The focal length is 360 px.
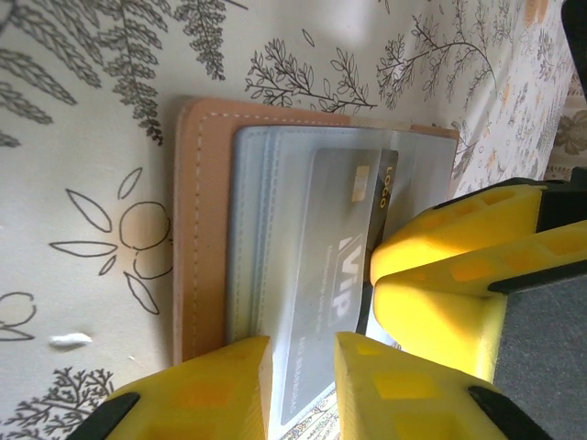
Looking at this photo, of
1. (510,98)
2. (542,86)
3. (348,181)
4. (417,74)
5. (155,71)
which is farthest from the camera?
(542,86)

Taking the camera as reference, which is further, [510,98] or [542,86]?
[542,86]

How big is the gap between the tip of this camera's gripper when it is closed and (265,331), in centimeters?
1.1

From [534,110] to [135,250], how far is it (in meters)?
0.407

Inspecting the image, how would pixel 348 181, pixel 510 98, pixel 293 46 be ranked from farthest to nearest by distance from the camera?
pixel 510 98, pixel 348 181, pixel 293 46

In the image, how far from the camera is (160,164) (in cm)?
7.0

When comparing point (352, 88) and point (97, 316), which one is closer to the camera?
point (97, 316)

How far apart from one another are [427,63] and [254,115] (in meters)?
0.103

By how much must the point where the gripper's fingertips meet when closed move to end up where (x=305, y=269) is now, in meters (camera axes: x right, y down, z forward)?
(0.001, -0.020, 0.010)

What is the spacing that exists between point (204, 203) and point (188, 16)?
0.036m

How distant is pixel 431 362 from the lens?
0.072 meters

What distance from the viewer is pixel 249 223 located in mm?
83

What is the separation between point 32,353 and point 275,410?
0.074 metres

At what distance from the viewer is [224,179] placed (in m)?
0.077

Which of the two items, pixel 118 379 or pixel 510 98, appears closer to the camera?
pixel 118 379

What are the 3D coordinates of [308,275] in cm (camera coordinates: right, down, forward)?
(0.4, 1.6, 10.5)

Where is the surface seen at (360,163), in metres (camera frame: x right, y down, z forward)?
(0.020, -0.018, 0.112)

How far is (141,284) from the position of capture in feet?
0.241

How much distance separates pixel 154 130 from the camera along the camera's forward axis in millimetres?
67

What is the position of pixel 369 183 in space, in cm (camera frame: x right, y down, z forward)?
(2.4, -1.2, 12.0)

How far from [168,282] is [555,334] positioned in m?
0.090

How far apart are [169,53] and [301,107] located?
1.56 inches

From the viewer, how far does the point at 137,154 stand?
0.217ft

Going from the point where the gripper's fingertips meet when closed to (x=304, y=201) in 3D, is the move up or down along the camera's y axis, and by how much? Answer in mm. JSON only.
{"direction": "up", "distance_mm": 39}

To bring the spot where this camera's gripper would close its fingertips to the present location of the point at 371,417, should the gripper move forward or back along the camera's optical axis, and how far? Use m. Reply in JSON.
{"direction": "back", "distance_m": 0.037}

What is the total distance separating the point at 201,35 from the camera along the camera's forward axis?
0.229 ft

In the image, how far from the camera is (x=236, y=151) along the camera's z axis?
7.6cm
